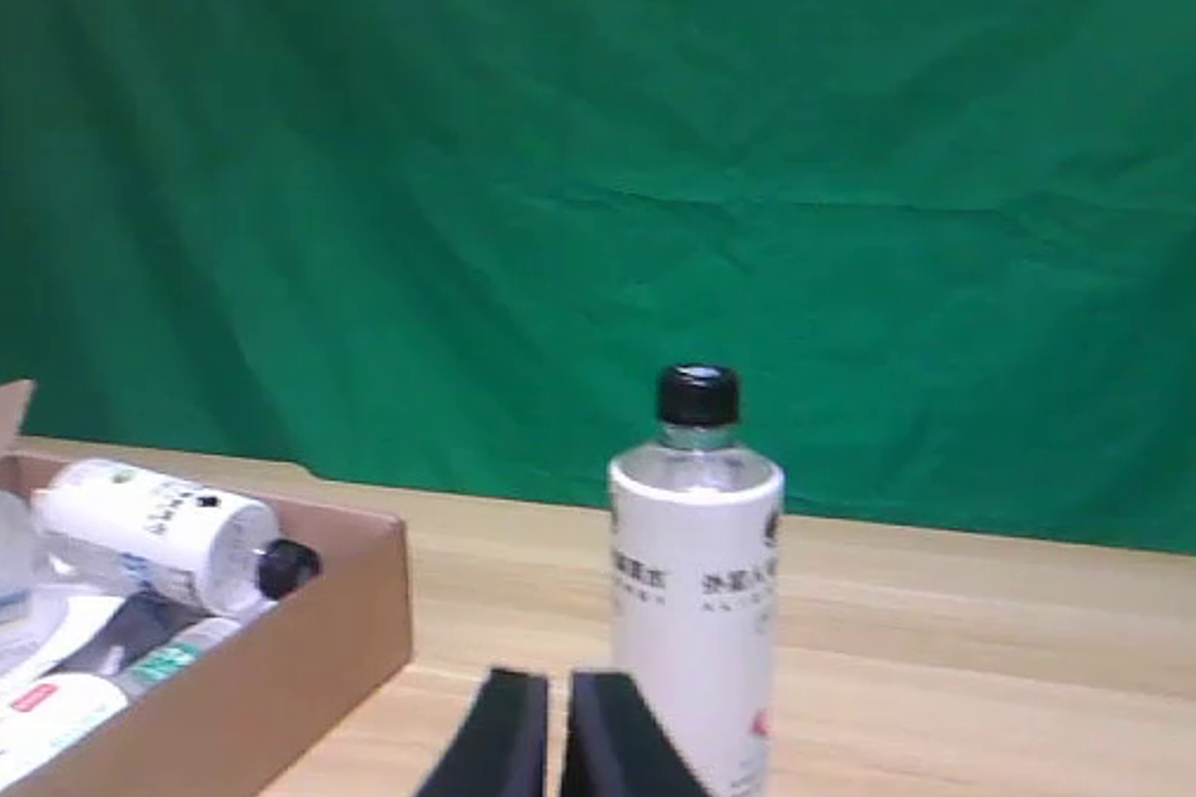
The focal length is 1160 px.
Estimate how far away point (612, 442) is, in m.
1.04
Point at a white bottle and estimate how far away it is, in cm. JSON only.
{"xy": [694, 616], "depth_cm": 42.9}
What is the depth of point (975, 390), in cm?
93.3
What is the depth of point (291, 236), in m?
1.06
